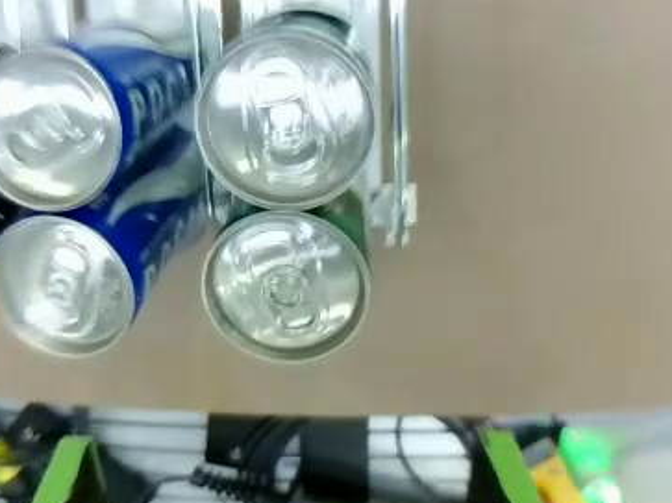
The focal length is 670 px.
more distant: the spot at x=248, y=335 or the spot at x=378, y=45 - the spot at x=378, y=45
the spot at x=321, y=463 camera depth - 22.5 inches
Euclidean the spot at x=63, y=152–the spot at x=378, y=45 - 6.7 inches
